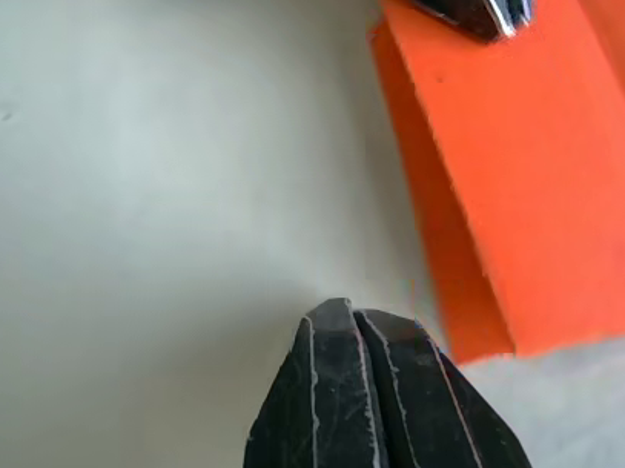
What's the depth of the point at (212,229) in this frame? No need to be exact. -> 5 inches or so.
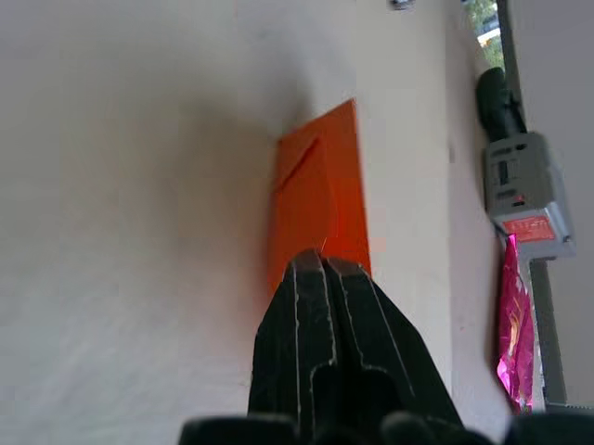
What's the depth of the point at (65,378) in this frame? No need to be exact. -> 4 inches or so.
